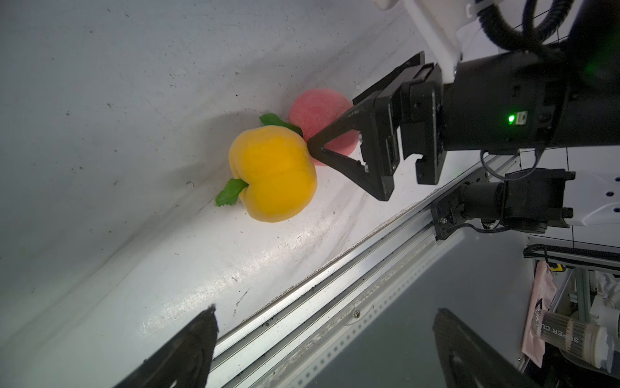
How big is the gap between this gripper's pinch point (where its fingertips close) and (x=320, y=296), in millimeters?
190

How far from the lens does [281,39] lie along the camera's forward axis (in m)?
0.24

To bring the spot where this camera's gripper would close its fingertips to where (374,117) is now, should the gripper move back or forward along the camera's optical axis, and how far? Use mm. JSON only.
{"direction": "forward", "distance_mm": 32}

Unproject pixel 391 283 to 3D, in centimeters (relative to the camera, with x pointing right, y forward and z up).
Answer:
(11.4, 33.6, -12.9)

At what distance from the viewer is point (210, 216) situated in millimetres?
206

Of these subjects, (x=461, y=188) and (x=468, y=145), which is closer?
(x=468, y=145)

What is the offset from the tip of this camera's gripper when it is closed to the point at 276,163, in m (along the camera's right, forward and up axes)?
(-0.031, 0.069, 0.072)

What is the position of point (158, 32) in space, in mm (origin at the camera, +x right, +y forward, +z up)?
(-133, 181, 126)

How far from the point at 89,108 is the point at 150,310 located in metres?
0.16

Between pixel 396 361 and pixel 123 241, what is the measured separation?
0.40 m

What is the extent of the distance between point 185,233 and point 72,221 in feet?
0.24

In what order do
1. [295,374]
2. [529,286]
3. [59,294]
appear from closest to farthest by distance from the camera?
1. [59,294]
2. [295,374]
3. [529,286]

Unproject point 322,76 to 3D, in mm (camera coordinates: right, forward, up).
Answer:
(6, 264, 134)

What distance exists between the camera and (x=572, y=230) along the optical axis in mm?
521

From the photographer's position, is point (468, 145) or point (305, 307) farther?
point (305, 307)

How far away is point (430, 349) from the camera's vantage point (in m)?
0.40

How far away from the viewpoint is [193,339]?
80mm

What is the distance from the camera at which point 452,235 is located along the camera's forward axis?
0.42 metres

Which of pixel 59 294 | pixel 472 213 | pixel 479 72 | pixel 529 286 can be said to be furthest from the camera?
pixel 529 286

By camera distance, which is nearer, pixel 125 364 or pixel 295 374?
pixel 125 364

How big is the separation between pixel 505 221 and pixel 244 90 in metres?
0.42

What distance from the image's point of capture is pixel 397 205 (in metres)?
0.34

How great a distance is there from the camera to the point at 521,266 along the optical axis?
1.909 feet

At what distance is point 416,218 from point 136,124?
0.38 meters

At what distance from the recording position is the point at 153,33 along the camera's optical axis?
0.590ft

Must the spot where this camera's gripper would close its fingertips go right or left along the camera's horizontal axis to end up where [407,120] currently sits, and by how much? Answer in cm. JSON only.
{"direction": "right", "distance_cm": 5.7}

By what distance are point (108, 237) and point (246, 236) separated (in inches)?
4.17
